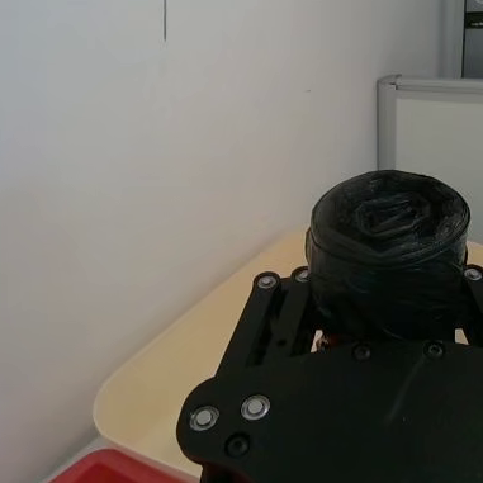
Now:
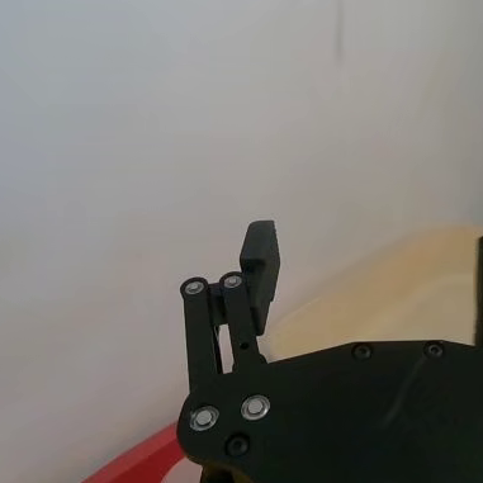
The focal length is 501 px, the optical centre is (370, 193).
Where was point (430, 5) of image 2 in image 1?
out of view
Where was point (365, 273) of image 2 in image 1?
[218, 290]
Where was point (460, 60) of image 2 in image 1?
[318, 34]
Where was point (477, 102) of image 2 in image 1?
[338, 81]
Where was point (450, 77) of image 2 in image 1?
[307, 54]
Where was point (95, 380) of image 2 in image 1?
out of view
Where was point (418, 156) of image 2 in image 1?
[275, 147]
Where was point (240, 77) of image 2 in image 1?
[5, 55]
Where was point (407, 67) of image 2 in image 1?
[255, 42]
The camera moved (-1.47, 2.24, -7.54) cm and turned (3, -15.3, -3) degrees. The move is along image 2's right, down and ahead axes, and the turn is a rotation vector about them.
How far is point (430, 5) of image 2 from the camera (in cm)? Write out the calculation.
In image 1: out of view, so can't triangulate
Estimated depth ≈ 56.2 cm
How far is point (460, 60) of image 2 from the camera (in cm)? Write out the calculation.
In image 1: (318, 34)
Lens distortion: small
With the camera's turn undone = (318, 34) rotated by (-3, 15.3, 3) degrees = (460, 62)
Parallax in y = 62 − 60 = 2 px, too small to triangulate
Estimated depth ≈ 63.3 cm
